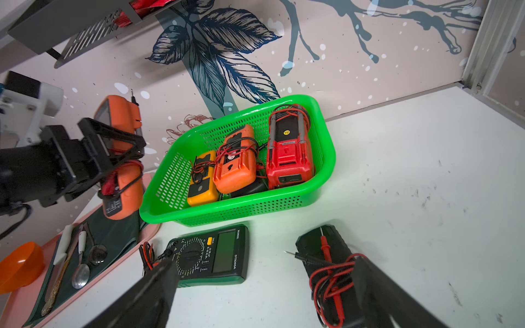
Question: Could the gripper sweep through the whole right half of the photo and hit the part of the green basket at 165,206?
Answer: no

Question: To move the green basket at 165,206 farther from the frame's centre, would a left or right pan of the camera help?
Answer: right

